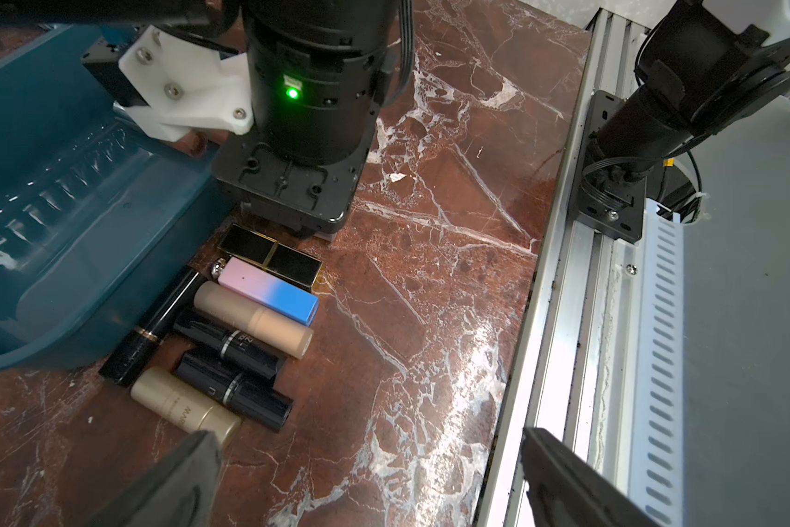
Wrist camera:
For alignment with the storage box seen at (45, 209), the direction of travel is left.
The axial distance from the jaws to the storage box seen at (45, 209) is 6.7 inches.
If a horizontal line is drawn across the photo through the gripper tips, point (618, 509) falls below it.
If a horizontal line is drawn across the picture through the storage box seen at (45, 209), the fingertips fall below it.
